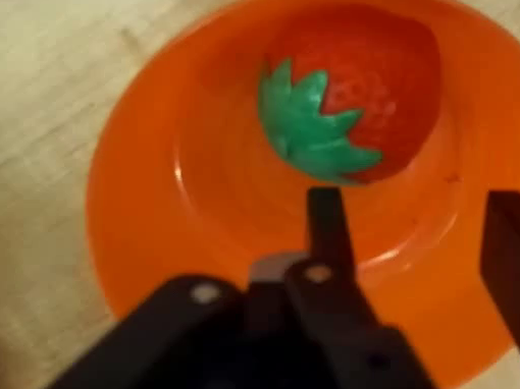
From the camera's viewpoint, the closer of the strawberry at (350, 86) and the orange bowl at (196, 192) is the strawberry.
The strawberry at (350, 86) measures 5 cm across.
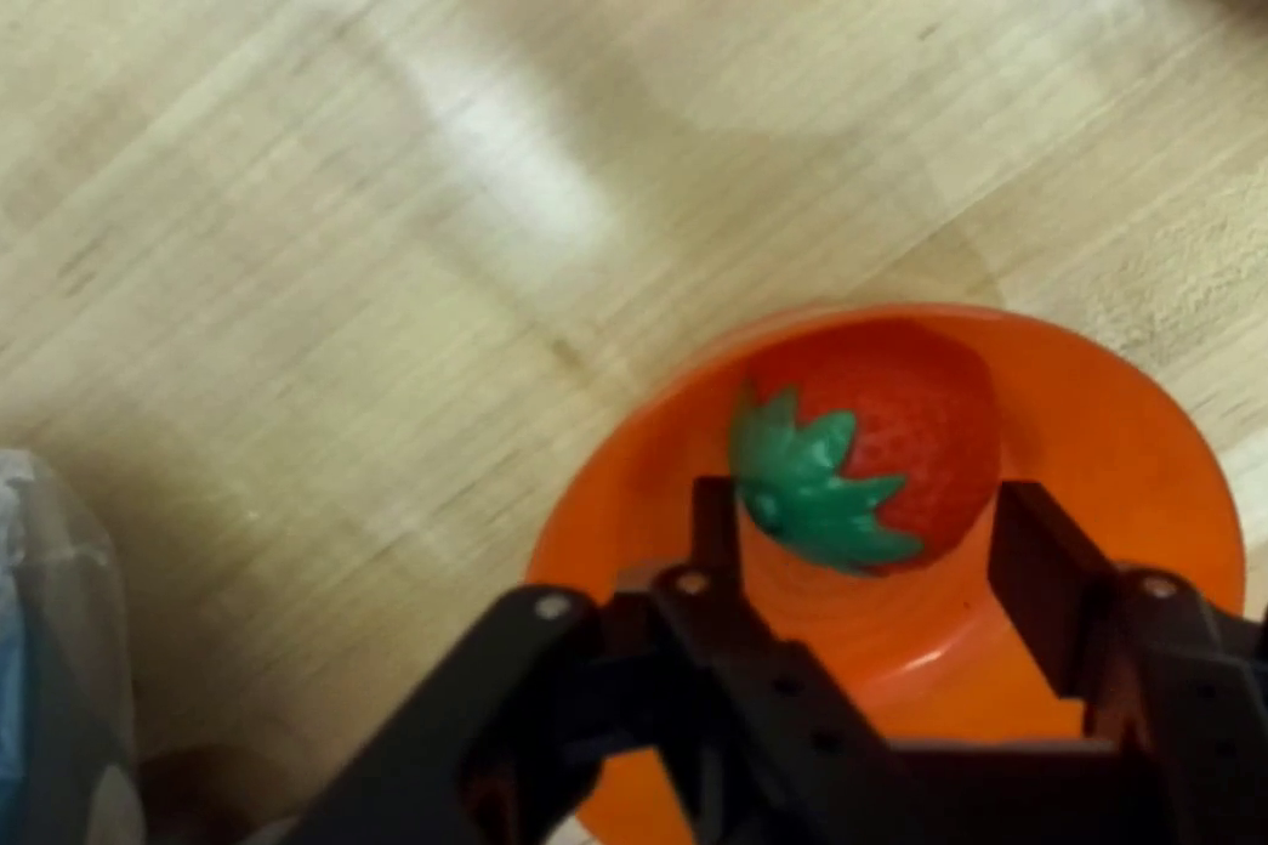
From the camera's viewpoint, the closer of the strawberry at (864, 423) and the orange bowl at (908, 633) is the strawberry.
